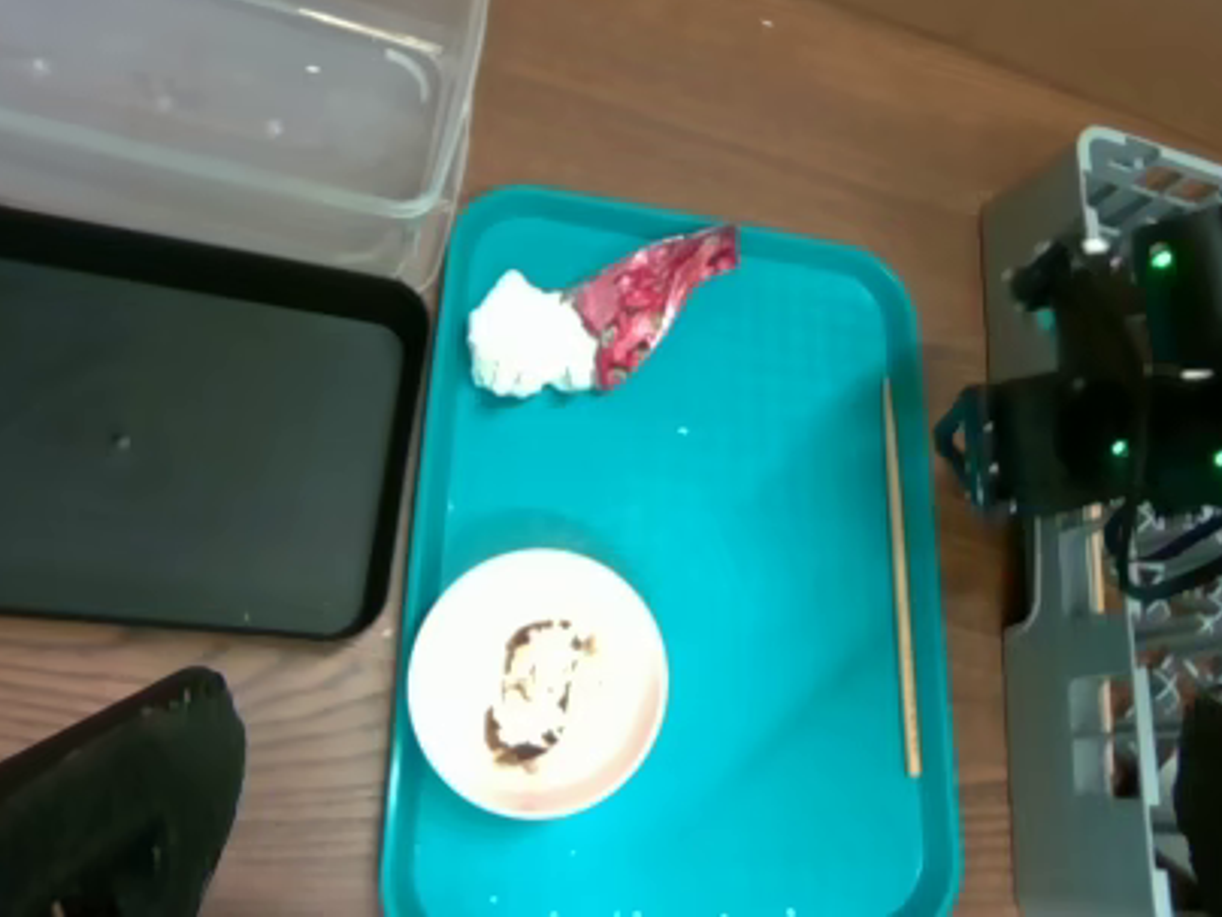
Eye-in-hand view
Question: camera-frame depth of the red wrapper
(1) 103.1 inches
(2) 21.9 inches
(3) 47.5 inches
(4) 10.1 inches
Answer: (2) 21.9 inches

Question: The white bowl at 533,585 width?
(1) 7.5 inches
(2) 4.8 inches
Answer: (2) 4.8 inches

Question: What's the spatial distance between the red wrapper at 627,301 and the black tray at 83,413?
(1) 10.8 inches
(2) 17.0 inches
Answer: (1) 10.8 inches

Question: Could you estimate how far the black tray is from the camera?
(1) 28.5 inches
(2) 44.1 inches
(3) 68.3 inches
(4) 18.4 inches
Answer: (4) 18.4 inches

